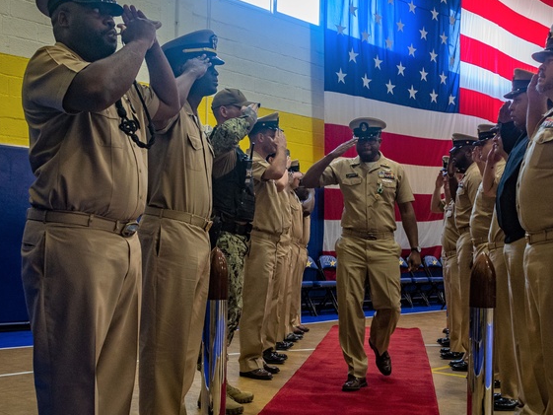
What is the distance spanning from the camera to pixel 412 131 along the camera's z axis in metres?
11.9

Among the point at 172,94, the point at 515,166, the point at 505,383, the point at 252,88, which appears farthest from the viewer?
the point at 252,88

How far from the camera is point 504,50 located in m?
14.1

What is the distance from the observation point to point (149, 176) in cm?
333

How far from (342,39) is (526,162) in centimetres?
831

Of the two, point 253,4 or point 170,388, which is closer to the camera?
point 170,388

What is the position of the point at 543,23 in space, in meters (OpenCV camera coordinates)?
(5.72, -3.94, 15.16)

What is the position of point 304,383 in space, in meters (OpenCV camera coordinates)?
(0.20, 1.26, 5.01)

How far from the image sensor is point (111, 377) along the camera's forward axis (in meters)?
2.61

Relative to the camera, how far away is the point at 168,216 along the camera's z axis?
3267 mm

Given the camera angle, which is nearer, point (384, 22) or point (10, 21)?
point (10, 21)

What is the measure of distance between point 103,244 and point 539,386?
85.4 inches

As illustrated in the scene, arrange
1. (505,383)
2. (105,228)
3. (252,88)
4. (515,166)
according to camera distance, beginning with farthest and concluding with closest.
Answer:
1. (252,88)
2. (505,383)
3. (515,166)
4. (105,228)

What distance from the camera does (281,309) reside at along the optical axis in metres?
6.74

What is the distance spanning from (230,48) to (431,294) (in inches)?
227

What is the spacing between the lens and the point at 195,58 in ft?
11.6

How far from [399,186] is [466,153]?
1500 millimetres

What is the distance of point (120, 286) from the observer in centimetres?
253

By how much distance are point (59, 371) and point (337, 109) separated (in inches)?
351

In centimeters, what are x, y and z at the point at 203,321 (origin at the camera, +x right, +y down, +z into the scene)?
(-36, 56, 346)

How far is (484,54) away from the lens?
1359 centimetres

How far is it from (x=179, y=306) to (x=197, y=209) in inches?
18.0

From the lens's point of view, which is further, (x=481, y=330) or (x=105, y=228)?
(x=481, y=330)
